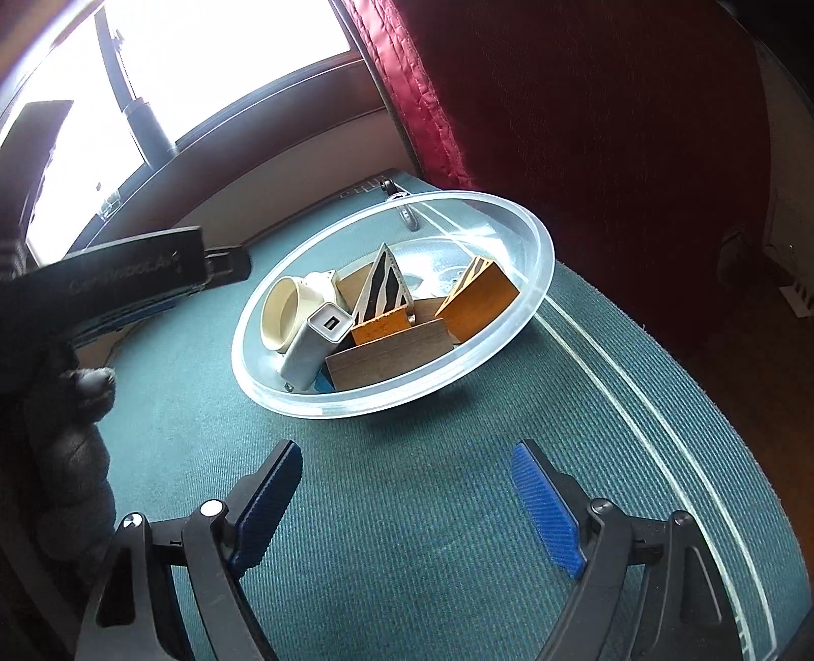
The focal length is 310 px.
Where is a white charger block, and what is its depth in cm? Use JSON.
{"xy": [318, 338], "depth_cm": 14.9}
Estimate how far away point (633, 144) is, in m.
0.276
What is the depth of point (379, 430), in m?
0.156
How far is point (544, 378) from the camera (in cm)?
14.4
